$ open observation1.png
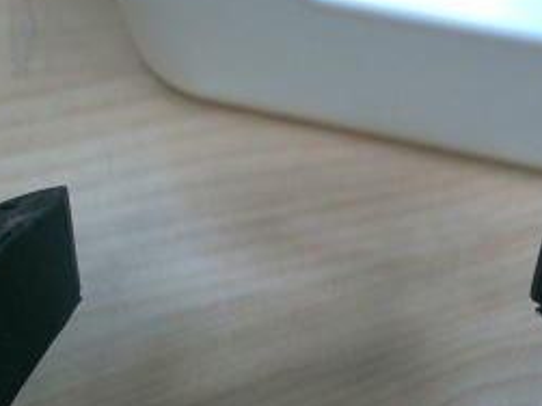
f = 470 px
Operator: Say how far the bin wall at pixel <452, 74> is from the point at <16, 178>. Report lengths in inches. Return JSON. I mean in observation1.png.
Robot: {"estimate_in": 5.2}
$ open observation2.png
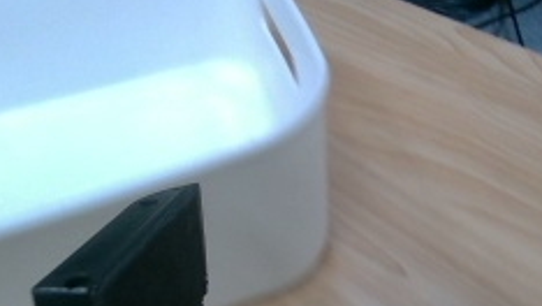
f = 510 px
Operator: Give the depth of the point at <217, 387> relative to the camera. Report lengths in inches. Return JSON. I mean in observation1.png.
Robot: {"estimate_in": 5.1}
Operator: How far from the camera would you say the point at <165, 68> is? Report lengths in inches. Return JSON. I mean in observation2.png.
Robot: {"estimate_in": 13.4}
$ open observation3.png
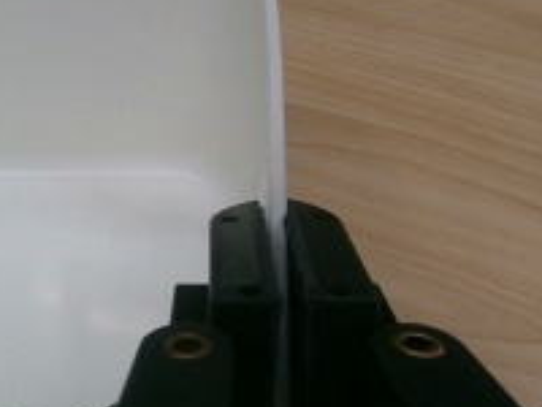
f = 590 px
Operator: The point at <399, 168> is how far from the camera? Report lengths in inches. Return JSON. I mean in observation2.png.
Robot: {"estimate_in": 10.1}
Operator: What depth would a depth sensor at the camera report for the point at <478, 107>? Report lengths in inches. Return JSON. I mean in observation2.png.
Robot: {"estimate_in": 11.1}
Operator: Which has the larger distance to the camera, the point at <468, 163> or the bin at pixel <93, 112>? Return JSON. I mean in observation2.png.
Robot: {"estimate": "bin at pixel <93, 112>"}
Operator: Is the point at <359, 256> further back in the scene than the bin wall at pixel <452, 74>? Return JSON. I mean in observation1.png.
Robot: {"estimate": true}
